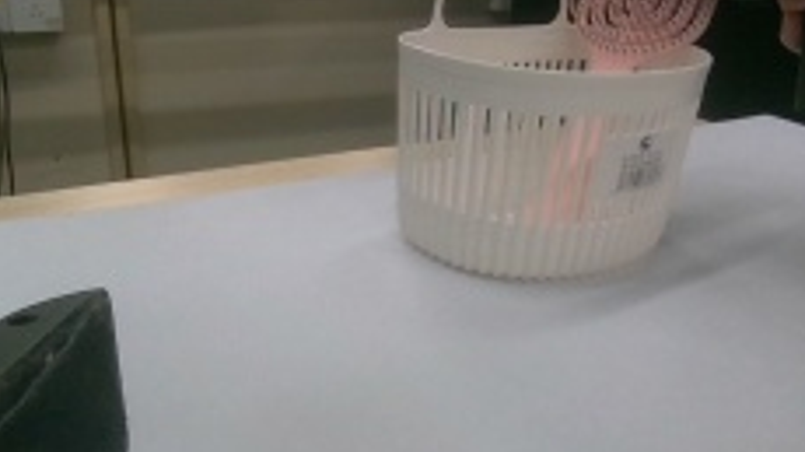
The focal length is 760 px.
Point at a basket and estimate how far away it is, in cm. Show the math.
Position in the image: (540, 145)
Edges: (399, 68), (685, 147)
Apparent size = sqrt((685 - 399)**2 + (147 - 68)**2) = 297 px
Real size ~ 14.0 cm
Distance = focal length * real size / apparent size = 760 * 14.0 / 297 = 35.8 cm
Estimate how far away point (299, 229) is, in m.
0.399
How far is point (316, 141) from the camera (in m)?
1.712
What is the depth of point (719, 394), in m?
0.287
